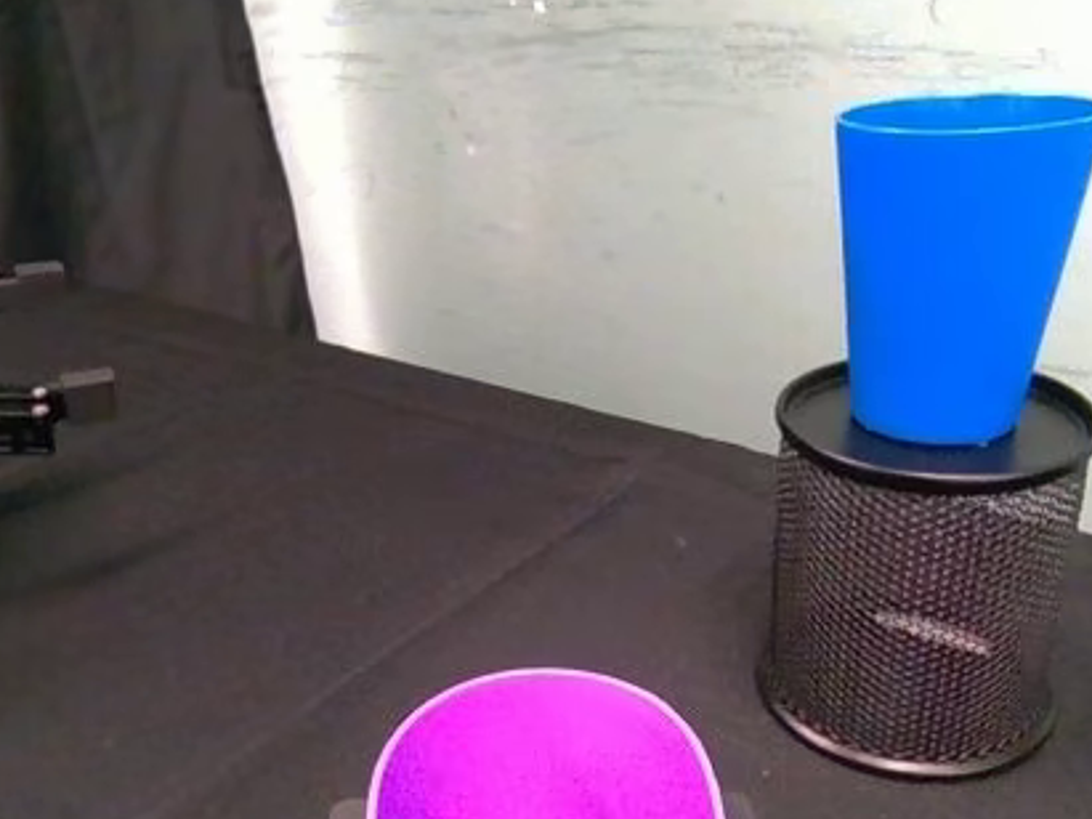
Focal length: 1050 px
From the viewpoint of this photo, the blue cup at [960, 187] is 23.4cm away.
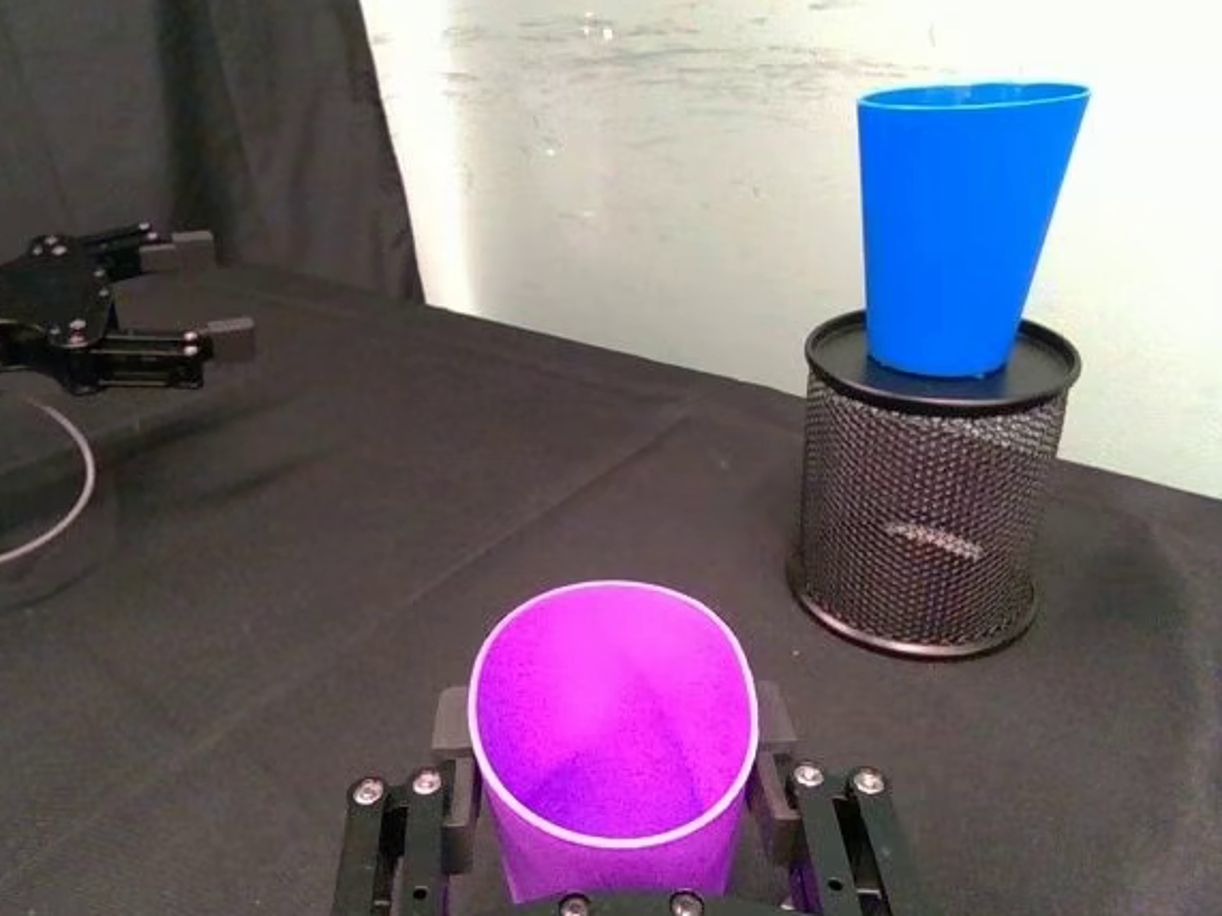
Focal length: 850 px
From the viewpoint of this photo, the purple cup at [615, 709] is 17.1cm away.
